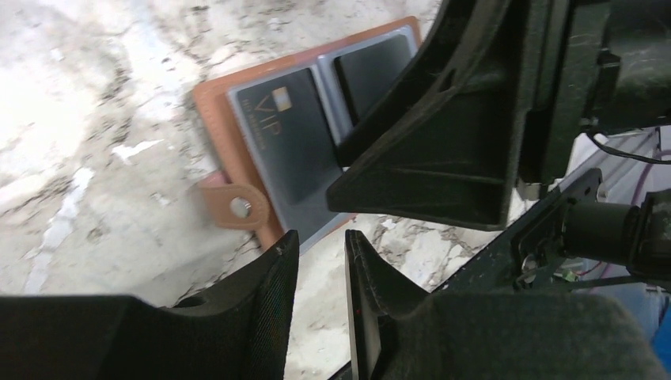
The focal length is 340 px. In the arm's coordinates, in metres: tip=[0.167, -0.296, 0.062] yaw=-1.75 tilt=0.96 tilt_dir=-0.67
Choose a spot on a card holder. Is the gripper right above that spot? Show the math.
Card holder: pixel (243, 209)
Spot straight below the gripper: (281, 224)
Error right in the picture ≈ -0.023 m
Error up in the picture ≈ 0.010 m
Picture right, in the arm's axes = (cos(yaw), sin(yaw)) = (cos(-1.75), sin(-1.75)) = (-0.178, -0.984)
Picture up, in the arm's axes = (-sin(yaw), cos(yaw)) = (0.984, -0.178)
Move = error right × picture right + error up × picture up = -0.023 × (-0.178, -0.984) + 0.010 × (0.984, -0.178) = (0.014, 0.021) m
Goal = tip + move = (0.167, -0.296) + (0.014, 0.021) = (0.181, -0.275) m
Length of the move = √(0.014² + 0.021²) = 0.025 m
Lined up (within 0.02 m)? 0.025 ≥ 0.02, so no
